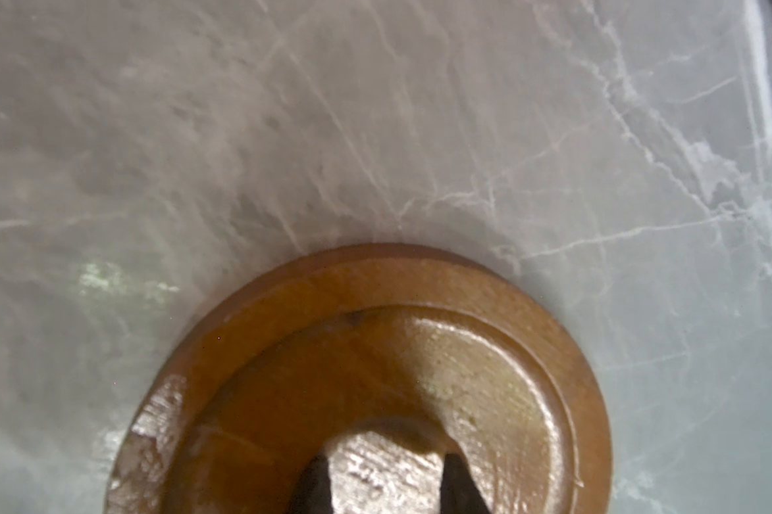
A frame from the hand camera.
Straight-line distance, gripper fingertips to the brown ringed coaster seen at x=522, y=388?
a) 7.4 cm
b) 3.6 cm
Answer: b
